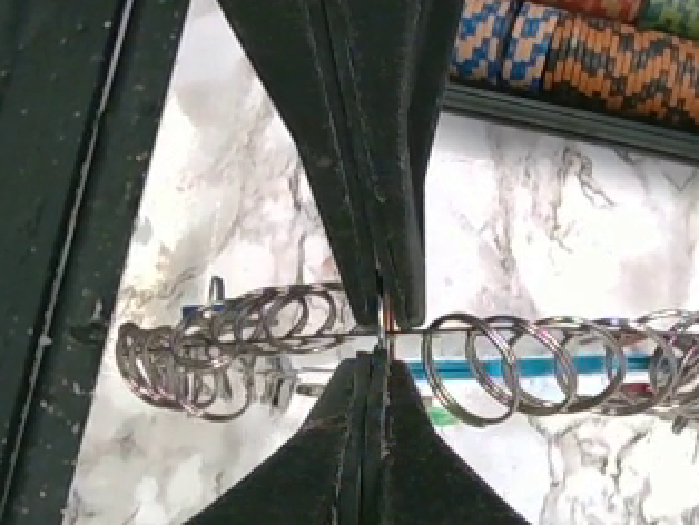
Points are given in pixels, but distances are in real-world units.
Find the distance between pixel <67, 92> and pixel <65, 228>. Answer: Roughly 0.065 m
camera to pixel <573, 508> distance pls Answer: Roughly 0.382 m
Pixel <152, 488> — depth? Answer: Roughly 0.378 m
Give me the range from the camera to pixel <461, 210>. Answer: Roughly 0.409 m
please estimate depth for pixel <65, 228> Answer: Roughly 0.405 m
What distance separates pixel <67, 92> from the camera? Answer: Roughly 0.417 m
how far between pixel <152, 488> and pixel <673, 34> Answer: Roughly 0.311 m
dist pixel <461, 210> to pixel <573, 508>? Answer: Roughly 0.144 m
